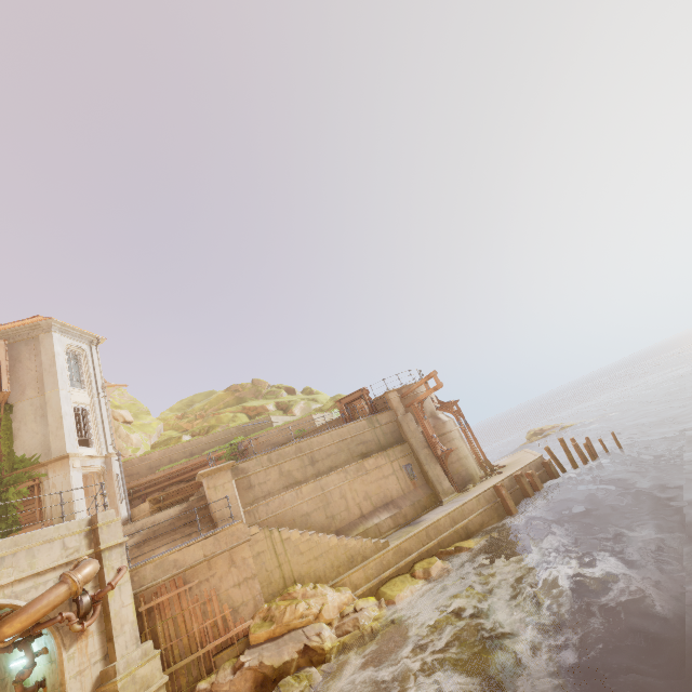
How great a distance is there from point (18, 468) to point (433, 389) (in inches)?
874

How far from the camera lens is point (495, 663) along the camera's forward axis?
814 centimetres

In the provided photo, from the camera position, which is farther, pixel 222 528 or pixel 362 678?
pixel 222 528

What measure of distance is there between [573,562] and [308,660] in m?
9.54

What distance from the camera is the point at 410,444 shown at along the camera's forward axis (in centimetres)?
2047

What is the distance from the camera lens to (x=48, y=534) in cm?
988

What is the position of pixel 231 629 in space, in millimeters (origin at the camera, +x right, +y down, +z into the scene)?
(-3740, 9305, 11344)

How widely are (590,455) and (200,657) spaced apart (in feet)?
69.2

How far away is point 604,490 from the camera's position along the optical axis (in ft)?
58.7

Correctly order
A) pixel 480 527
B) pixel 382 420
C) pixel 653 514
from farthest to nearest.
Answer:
pixel 382 420, pixel 480 527, pixel 653 514

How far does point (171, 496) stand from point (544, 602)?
18750 millimetres

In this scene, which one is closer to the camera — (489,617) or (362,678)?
(362,678)

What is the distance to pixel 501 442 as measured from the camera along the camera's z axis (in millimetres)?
70750

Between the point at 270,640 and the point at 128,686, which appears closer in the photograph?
the point at 128,686

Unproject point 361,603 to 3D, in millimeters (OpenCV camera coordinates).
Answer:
(574, 9445, 12672)

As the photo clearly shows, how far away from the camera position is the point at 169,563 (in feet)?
38.1

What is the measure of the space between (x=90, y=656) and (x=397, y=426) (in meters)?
15.9

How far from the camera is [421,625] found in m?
11.3

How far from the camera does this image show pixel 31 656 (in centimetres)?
864

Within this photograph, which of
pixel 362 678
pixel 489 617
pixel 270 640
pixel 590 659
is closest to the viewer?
pixel 590 659

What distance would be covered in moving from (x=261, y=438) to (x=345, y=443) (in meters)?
8.21

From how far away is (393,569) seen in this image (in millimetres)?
14070

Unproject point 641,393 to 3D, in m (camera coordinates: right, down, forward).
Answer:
(42.79, 6.81, 50.06)
